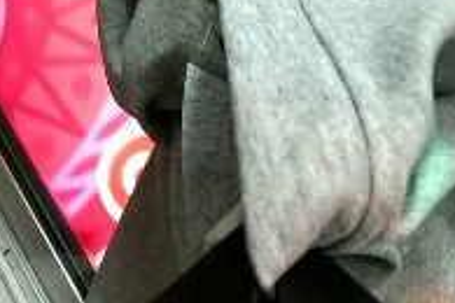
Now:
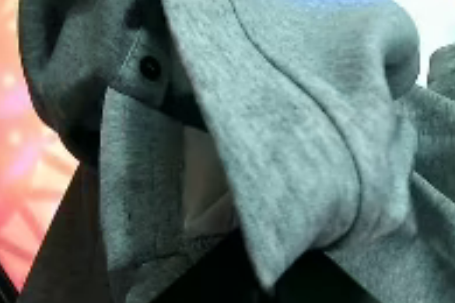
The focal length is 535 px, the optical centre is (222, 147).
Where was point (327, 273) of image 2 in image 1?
on the gripper
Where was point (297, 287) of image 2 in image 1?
on the gripper
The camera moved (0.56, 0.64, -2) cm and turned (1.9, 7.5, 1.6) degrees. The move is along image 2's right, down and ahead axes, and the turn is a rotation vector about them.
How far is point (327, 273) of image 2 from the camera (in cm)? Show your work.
Match in image 1: it moves with the camera, so can't triangulate
Estimated depth: about 12.1 cm
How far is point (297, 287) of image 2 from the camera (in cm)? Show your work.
Match in image 1: it moves with the camera, so can't triangulate
Estimated depth: about 11.6 cm
